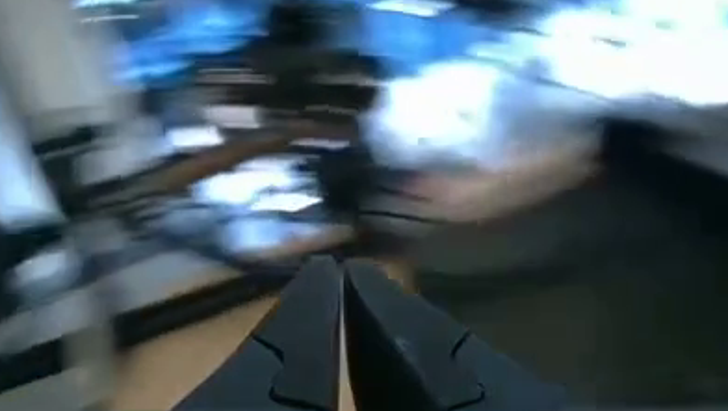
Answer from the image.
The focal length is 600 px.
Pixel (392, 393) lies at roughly 8 centimetres from the camera.
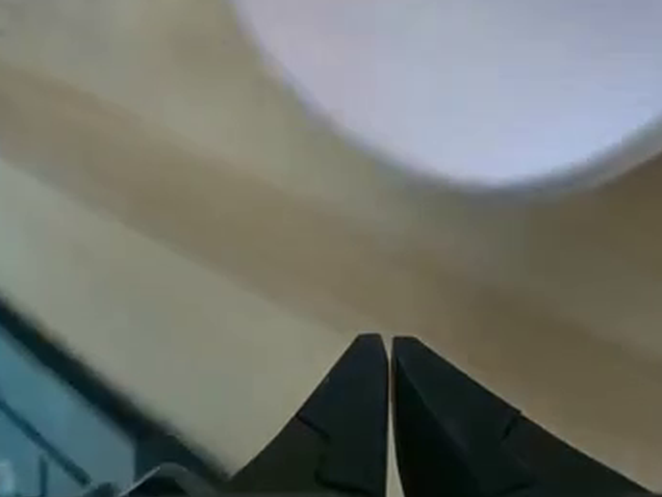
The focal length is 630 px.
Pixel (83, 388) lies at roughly 23 centimetres from the camera.
